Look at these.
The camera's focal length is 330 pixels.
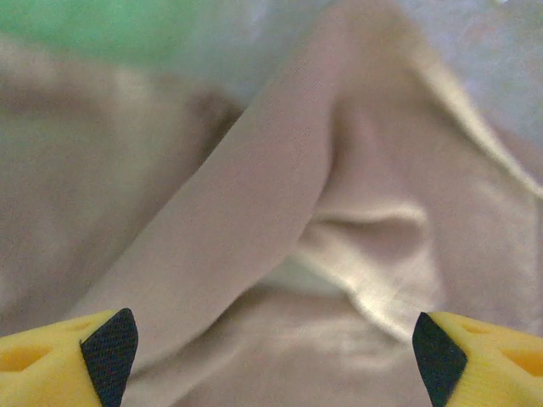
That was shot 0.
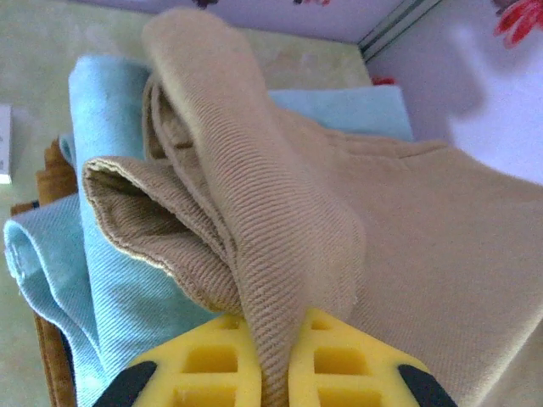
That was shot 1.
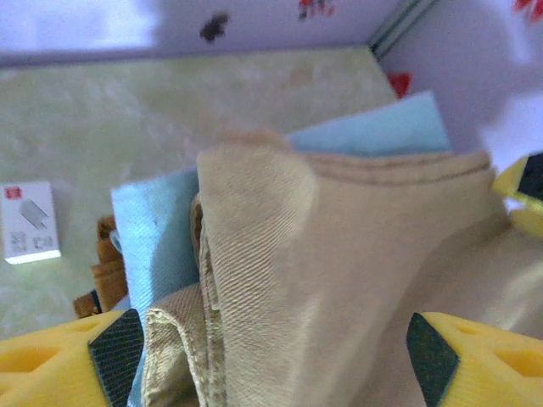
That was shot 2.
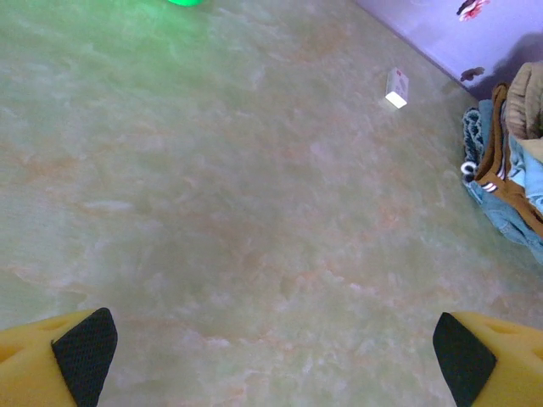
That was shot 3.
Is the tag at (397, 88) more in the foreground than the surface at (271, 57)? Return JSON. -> {"answer": false}
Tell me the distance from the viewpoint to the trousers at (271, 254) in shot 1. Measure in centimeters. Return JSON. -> {"answer_cm": 8.0}
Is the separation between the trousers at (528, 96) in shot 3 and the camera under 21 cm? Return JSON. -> {"answer": false}
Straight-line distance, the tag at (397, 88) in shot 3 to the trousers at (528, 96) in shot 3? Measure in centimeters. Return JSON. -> {"answer_cm": 18.1}
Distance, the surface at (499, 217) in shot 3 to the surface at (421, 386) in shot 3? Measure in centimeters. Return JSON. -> {"answer_cm": 32.0}
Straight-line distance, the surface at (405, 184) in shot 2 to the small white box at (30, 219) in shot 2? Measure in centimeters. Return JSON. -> {"answer_cm": 27.1}
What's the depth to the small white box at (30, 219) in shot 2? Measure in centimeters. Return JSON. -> {"answer_cm": 23.0}
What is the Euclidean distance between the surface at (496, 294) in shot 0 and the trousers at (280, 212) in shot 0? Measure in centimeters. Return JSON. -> {"answer_cm": 21.2}
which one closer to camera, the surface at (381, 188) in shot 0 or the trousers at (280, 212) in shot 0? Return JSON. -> {"answer": "trousers at (280, 212) in shot 0"}
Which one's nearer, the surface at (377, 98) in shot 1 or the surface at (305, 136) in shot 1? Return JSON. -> {"answer": "surface at (305, 136) in shot 1"}
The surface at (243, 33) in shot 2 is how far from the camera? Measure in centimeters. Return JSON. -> {"answer_cm": 39.0}
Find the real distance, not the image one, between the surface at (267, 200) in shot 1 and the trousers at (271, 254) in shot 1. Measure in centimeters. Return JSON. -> {"answer_cm": 1.5}
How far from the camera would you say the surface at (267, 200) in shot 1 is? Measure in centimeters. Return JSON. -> {"answer_cm": 8.7}
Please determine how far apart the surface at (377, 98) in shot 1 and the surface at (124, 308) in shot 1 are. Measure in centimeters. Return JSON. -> {"answer_cm": 29.1}
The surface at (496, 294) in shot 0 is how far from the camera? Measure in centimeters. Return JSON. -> {"answer_cm": 27.2}
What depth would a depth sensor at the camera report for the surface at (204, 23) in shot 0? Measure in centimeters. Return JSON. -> {"answer_cm": 21.7}
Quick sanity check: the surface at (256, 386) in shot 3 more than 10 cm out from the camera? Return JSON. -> {"answer": true}
